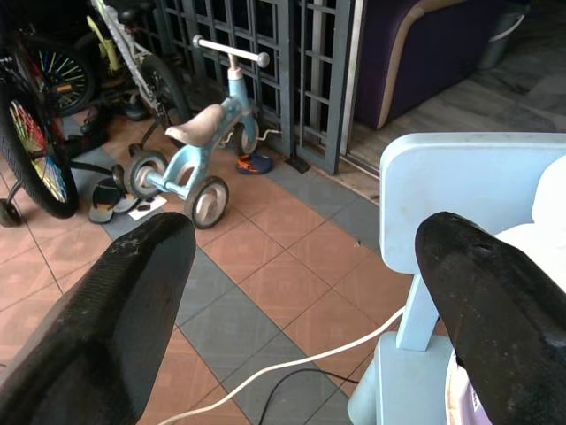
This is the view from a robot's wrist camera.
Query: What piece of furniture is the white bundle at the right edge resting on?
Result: The white bundle is resting on a light blue plastic chair.
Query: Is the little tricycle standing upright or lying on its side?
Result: Standing upright
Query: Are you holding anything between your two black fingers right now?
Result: No, your fingers are apart with nothing gripped between them.
Query: What is the distance between the camera and the point at (413, 346)?
Result: 56.3 centimetres
